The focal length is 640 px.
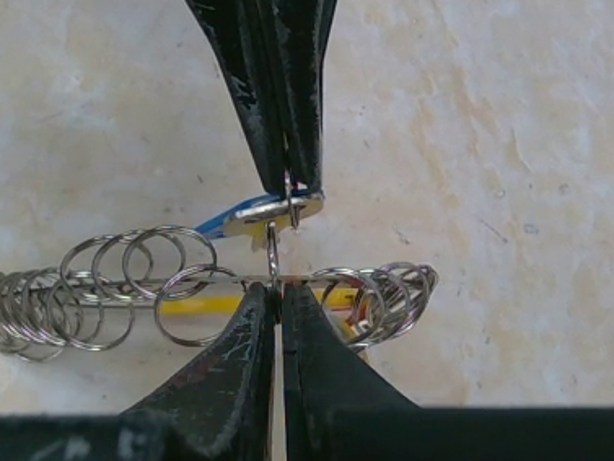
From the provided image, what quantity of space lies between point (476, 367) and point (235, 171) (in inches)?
5.67

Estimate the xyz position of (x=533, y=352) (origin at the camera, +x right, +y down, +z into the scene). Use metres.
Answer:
(0.112, 0.060, 0.317)

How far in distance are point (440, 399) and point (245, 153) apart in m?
0.140

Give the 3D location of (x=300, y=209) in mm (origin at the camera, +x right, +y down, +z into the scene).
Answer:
(-1, -5, 143)

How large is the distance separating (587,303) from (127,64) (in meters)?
0.260

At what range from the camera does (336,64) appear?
1.016 feet

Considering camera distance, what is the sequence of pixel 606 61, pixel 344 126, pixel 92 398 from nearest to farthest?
1. pixel 92 398
2. pixel 344 126
3. pixel 606 61

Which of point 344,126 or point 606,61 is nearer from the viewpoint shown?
point 344,126

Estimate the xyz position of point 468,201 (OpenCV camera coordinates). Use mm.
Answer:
(81, -15, 323)

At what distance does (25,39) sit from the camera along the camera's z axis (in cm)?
24.9

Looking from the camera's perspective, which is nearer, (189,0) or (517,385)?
(189,0)

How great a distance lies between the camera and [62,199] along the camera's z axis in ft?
0.790

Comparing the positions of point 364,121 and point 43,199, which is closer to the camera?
point 43,199

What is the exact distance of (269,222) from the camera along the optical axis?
146mm

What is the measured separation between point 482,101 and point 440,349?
138 mm

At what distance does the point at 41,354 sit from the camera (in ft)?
0.739

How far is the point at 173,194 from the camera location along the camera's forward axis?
0.852ft

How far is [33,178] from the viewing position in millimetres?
238

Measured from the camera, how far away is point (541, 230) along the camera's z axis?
0.339 m

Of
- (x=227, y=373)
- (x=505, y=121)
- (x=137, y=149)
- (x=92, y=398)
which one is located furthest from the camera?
(x=505, y=121)

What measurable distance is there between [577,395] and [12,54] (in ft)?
0.994

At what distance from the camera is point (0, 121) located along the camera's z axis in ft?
0.781

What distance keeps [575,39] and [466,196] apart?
0.148 meters
